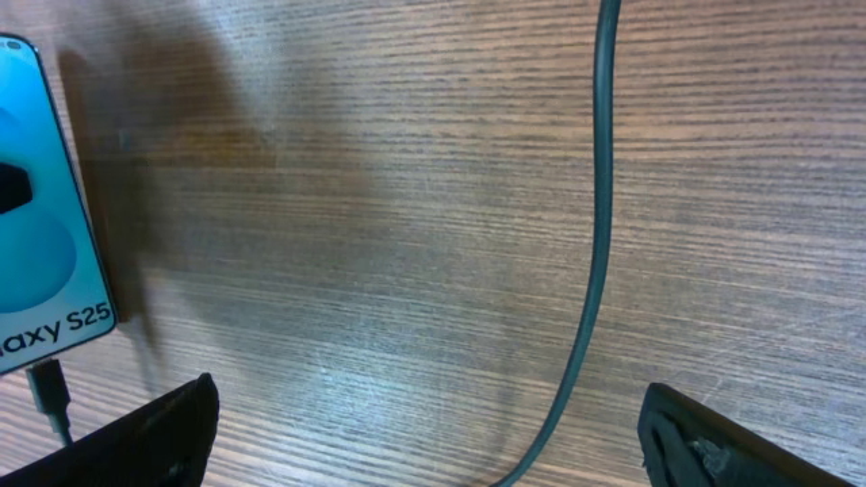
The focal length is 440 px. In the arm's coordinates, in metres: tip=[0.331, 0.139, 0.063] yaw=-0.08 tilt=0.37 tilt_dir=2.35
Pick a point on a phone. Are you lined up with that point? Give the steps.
Phone: at (58, 313)
Going straight down, the gripper lands at: (486, 299)
Offset right in the image ≈ -0.192 m
Offset up in the image ≈ -0.018 m
Image right, in the arm's axes = (cos(yaw), sin(yaw)) = (cos(-0.08), sin(-0.08)) = (0.997, -0.080)
Image up, in the arm's axes = (-sin(yaw), cos(yaw)) = (0.080, 0.997)
Move = offset right · image right + offset up · image up = -0.192 · (0.997, -0.080) + (-0.018) · (0.080, 0.997) = (-0.193, -0.003) m
Target = tip + move = (0.331, 0.139) + (-0.193, -0.003) = (0.138, 0.136) m
Length of the move = √((-0.193)² + (-0.003)²) = 0.193 m
Lined up (within 0.02 m)? 0.193 ≥ 0.02, so no
